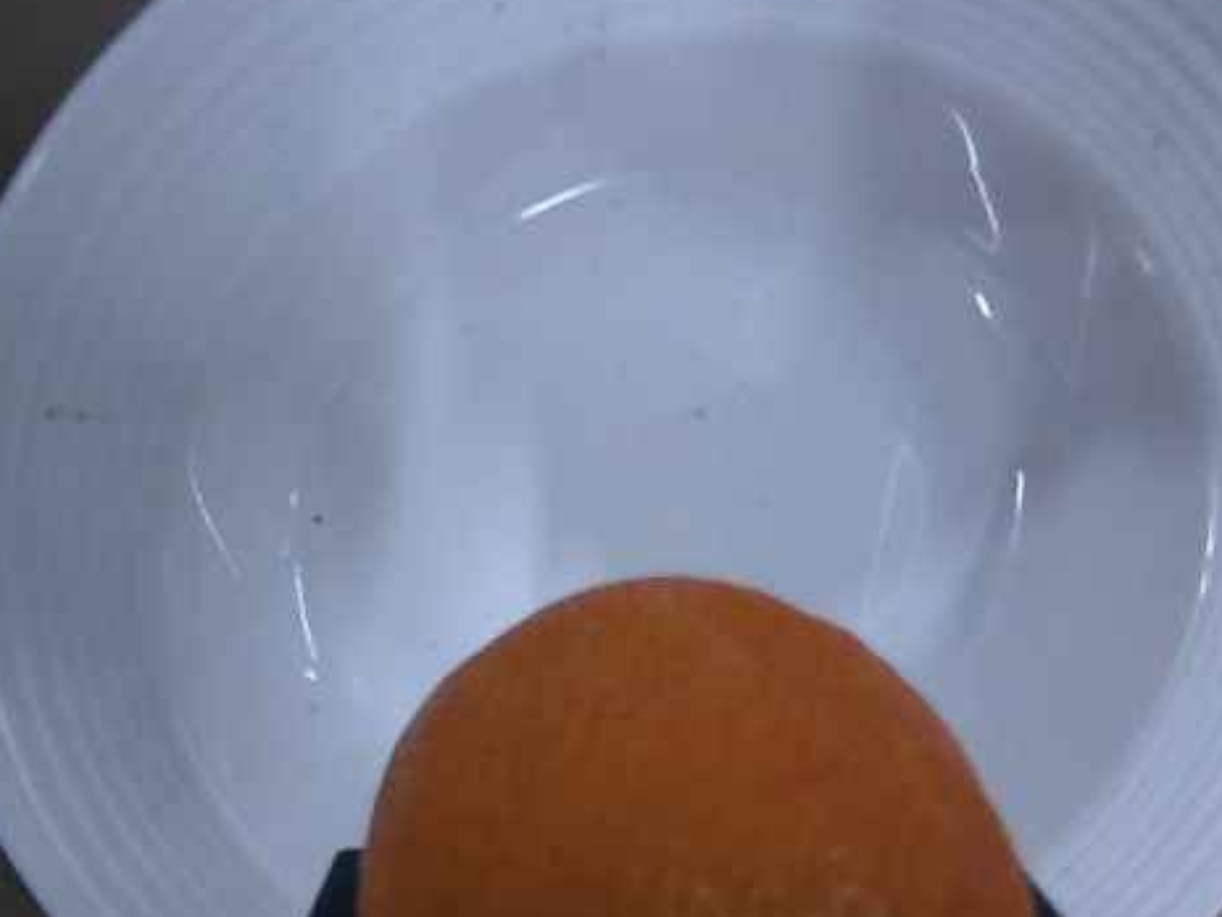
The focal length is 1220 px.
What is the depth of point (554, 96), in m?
0.163
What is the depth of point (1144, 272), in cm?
17.8
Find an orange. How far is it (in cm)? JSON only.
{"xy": [688, 860], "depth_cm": 10.4}
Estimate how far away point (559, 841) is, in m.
0.107
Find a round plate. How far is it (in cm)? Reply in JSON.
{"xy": [841, 222], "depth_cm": 18.3}
